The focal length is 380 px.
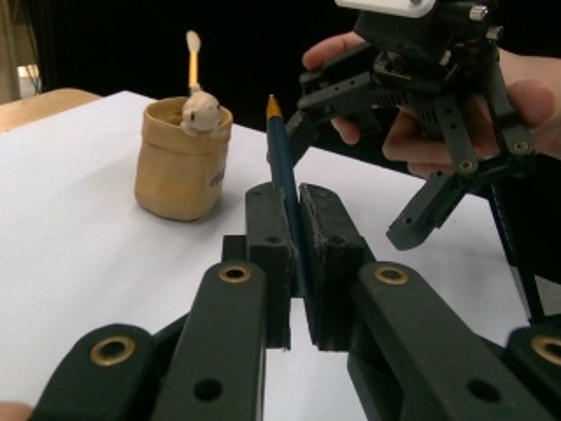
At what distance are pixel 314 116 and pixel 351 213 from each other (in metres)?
0.146

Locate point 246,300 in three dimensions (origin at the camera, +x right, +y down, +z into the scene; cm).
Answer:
(-0.6, 1.6, 6.6)

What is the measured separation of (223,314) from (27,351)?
0.589 ft

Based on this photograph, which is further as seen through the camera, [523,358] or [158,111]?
[158,111]

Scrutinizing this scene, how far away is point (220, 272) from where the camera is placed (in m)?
0.074

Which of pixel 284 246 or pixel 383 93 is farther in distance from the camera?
pixel 383 93

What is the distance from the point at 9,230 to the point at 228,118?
7.22 inches

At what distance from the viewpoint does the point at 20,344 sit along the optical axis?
0.610 feet

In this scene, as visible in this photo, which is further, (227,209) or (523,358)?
(227,209)

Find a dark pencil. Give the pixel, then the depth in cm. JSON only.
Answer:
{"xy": [283, 165], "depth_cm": 13.1}

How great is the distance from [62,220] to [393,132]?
25.1 cm

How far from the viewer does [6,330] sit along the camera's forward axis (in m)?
0.191

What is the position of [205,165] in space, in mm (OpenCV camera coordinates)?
(-57, -34, 286)

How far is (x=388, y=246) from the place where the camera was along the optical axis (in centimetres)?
33.9

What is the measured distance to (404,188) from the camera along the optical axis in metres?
0.439

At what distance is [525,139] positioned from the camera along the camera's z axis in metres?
0.169

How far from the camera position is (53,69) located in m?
1.293

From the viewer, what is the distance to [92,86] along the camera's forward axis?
4.386ft
